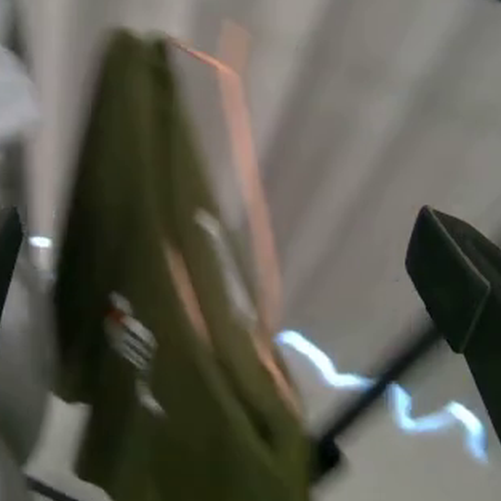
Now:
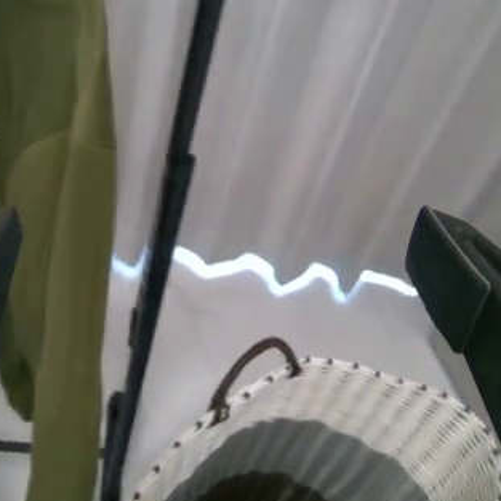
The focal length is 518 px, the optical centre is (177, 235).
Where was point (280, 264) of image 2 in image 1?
[416, 395]
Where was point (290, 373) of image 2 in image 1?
out of view
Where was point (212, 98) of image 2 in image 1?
[388, 230]
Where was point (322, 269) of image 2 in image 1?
[462, 411]
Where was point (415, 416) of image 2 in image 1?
out of view
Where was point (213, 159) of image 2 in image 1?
[373, 284]
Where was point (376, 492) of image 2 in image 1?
out of view
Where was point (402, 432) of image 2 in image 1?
out of view
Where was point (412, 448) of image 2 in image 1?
out of view
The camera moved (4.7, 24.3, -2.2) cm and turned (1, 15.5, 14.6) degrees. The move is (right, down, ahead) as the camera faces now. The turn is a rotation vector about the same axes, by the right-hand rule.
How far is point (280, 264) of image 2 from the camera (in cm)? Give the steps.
Same point in image 1: (416, 395)
Lens distortion: small
Corrected for the turn = (416, 395) rotated by (-1, -15.5, -14.6) degrees = (293, 347)
Shift in y = 347 - 264 = 83 px
Pixels from centre = 347 - 235 = 112 px
Depth = (focal length * move down - pixels from centre * move ahead) / shift = (518 * 24.3 - 112 * (-2.2)) / 83 = (12587.4 - (-246.4)) / 83 = 12833.8 / 83 = 154.6 cm
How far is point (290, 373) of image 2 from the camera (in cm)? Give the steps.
Same point in image 1: out of view, so can't triangulate
Depth: about 68.6 cm
